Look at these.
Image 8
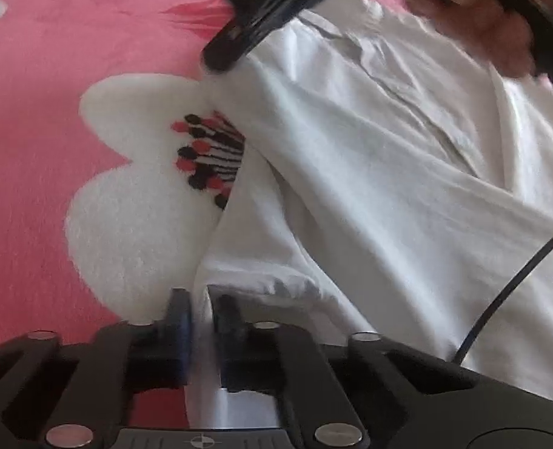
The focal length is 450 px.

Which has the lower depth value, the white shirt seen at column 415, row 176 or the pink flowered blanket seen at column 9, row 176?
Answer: The pink flowered blanket.
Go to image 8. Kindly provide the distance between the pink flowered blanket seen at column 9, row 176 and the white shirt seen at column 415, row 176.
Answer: Approximately 19.7 centimetres.
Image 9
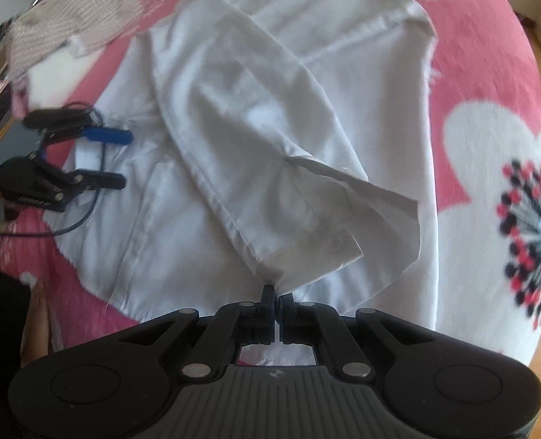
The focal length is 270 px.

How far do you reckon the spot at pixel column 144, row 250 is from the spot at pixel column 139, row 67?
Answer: Approximately 28.1 centimetres.
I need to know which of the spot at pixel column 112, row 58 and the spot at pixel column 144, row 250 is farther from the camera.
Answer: The spot at pixel column 112, row 58.
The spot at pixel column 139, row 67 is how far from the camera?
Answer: Approximately 31.8 centimetres.
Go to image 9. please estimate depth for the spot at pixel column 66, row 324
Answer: Approximately 22.8 centimetres.
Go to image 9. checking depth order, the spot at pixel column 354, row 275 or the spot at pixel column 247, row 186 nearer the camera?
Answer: The spot at pixel column 354, row 275.
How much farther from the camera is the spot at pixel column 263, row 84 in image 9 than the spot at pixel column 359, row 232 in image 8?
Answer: 4.9 centimetres.
